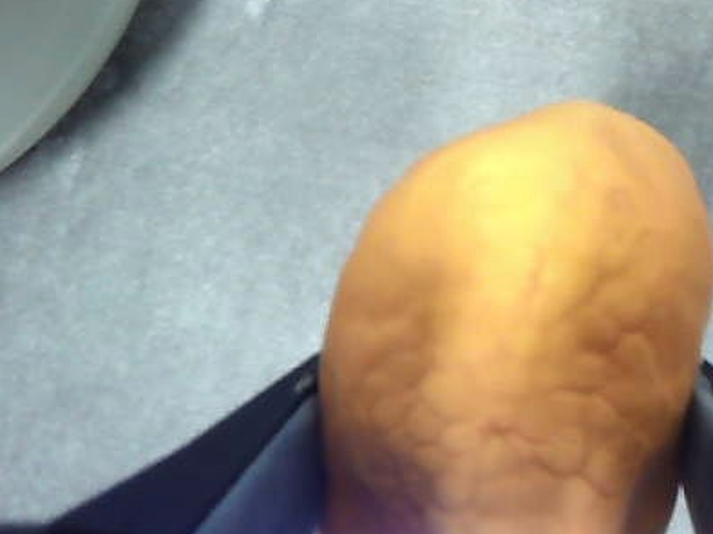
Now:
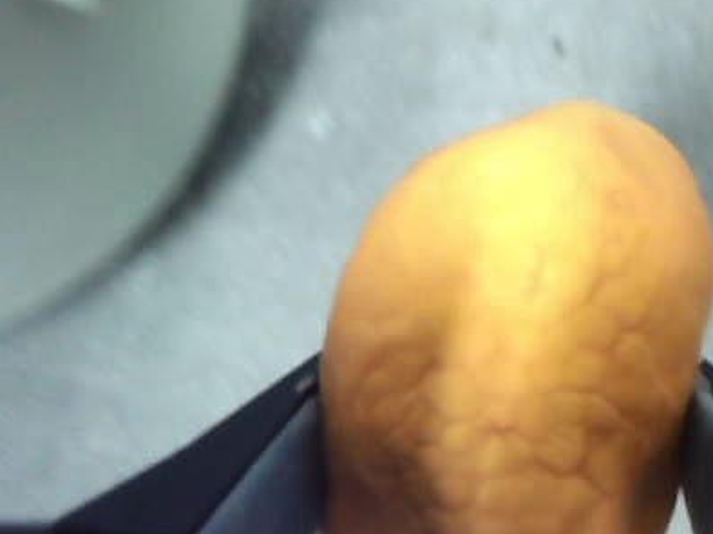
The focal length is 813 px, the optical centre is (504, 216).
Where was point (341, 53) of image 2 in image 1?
out of view
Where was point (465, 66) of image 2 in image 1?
out of view
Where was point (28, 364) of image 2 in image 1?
out of view
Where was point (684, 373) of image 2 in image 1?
on the gripper
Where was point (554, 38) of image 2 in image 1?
out of view
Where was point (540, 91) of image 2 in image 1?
out of view
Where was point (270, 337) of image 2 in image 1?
[210, 232]
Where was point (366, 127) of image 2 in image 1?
[307, 7]
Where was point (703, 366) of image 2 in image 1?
on the gripper
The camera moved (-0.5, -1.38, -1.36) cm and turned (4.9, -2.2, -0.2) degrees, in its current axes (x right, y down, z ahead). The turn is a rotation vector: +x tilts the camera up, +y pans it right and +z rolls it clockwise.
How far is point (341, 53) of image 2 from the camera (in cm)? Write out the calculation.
Match in image 1: out of view, so can't triangulate
Depth by eye ≈ 29.2 cm
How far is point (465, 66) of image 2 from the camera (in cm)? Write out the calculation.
Match in image 1: out of view, so can't triangulate
Depth by eye ≈ 28.5 cm
